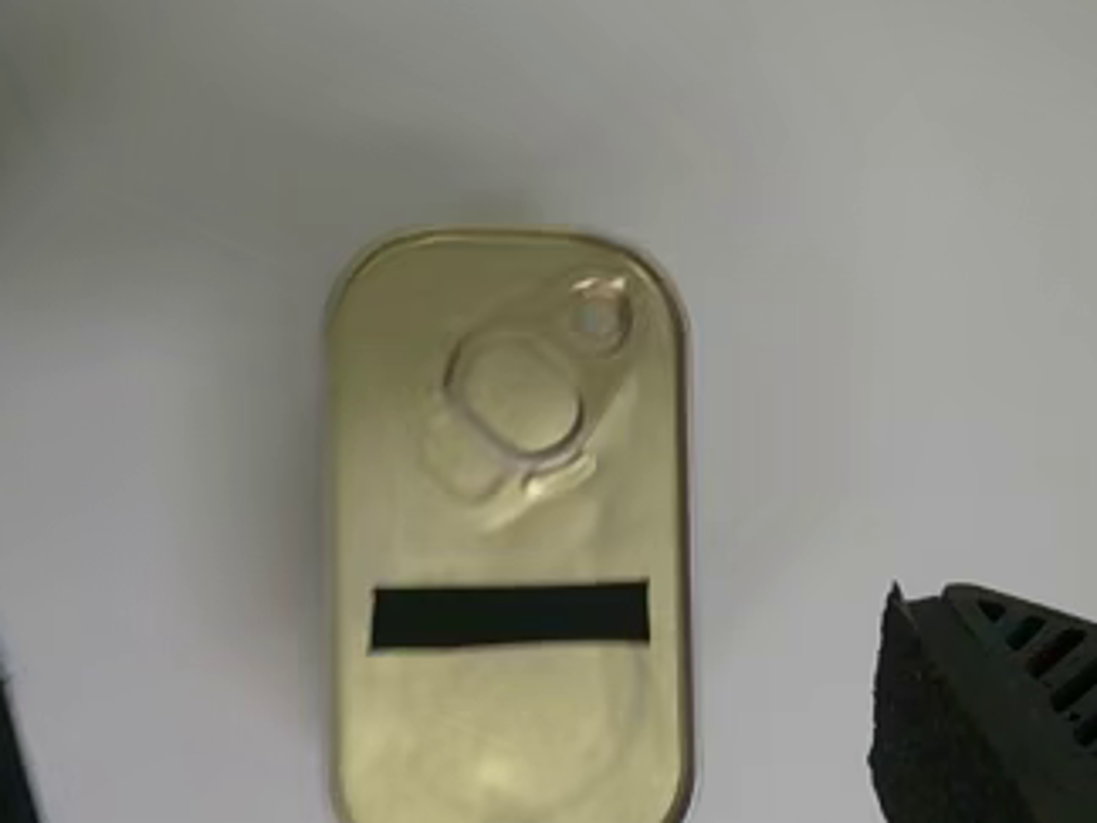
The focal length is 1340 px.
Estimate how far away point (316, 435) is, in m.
0.243
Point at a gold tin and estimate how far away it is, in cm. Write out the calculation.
Location: (502, 364)
Edge pixels: (333, 564), (685, 558)
Size in the image = √((685 - 333)² + (564 - 558)²) = 352 px
True size ≈ 5.2 cm
Depth = focal length × true size / size in the image = 1340 × 5.2 / 352 = 19.8 cm
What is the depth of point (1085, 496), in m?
0.264
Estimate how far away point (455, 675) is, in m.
0.194
